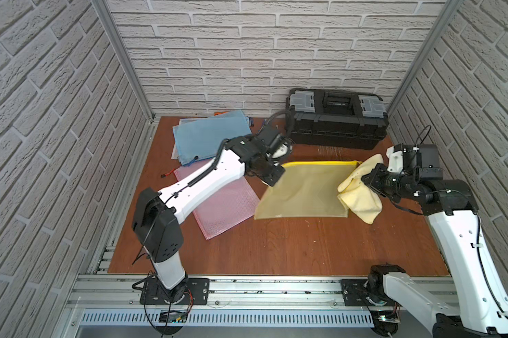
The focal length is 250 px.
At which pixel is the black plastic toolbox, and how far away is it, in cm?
(341, 118), 99.0 cm
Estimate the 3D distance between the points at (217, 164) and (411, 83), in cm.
97.8
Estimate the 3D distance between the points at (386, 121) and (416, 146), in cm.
49.8
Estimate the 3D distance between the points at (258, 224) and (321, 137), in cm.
42.8
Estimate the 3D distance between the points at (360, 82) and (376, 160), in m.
0.51
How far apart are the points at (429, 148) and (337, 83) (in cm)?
67.1
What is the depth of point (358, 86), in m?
1.13
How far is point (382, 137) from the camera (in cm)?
103.5
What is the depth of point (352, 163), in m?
0.81
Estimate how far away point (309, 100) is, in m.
1.05
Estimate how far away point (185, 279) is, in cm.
66.2
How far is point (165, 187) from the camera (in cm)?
47.7
